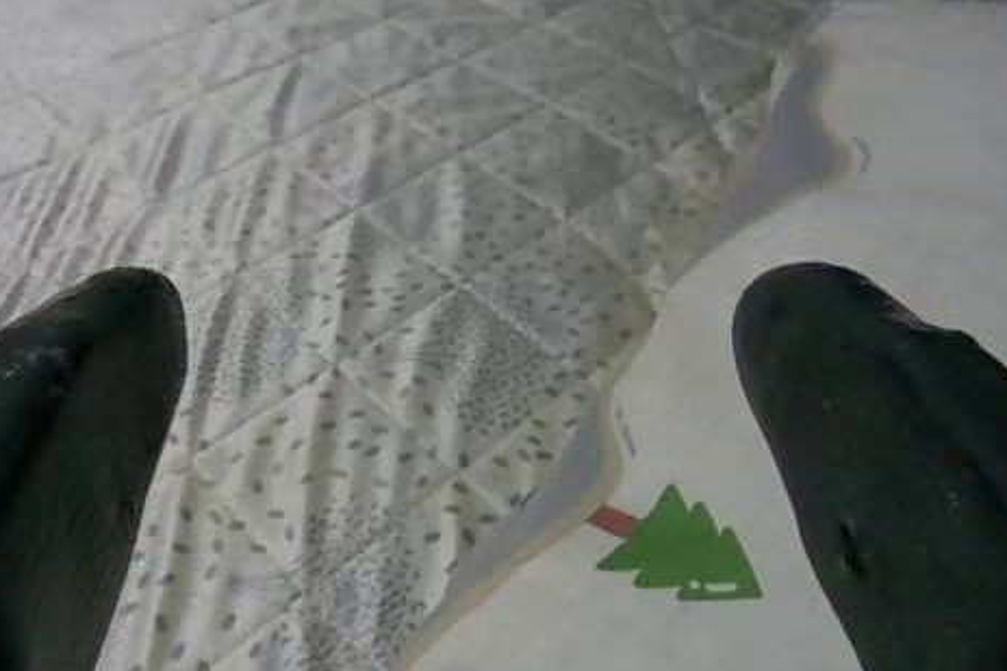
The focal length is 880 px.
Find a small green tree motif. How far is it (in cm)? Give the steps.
Pixel: (680, 546)
Opposite edges: (634, 521), (721, 600)
Span in pixels = √((721 - 634)² + (600 - 521)²) = 118 px
Actual span ≈ 3.6 cm
Depth = focal length · actual span / span in pixels = 880 · 3.6 / 118 = 26.8 cm
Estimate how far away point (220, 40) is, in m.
0.756
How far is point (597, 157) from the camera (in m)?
0.635
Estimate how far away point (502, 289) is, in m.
0.546
